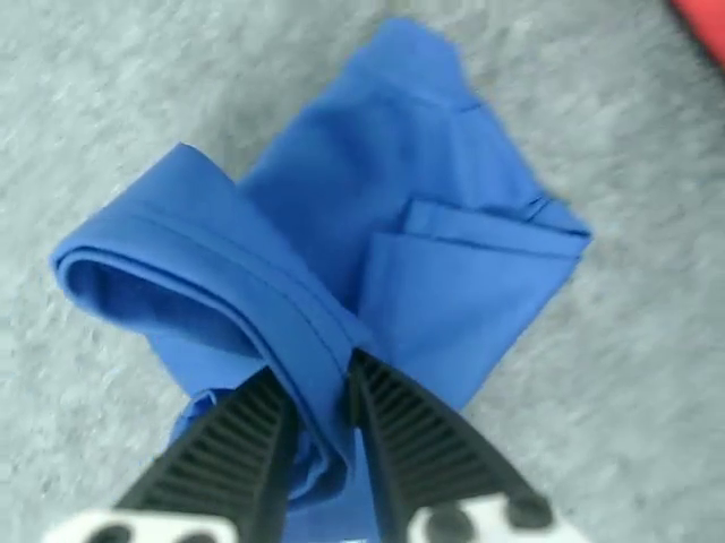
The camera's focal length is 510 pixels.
Question: Depth estimate for the spot at 74,196, please.
Answer: 25.0 centimetres

Question: Need depth of the spot at 409,471 from the camera.
Answer: 8.9 centimetres

Question: In this picture, how far from the camera is the spot at 224,501?
Answer: 8.2 centimetres

Question: Next: the spot at 622,351 or the spot at 458,456, which is closer to the camera?
Answer: The spot at 458,456

Question: Compared with the spot at 461,429, is the spot at 80,470 closer to the camera?
Answer: No

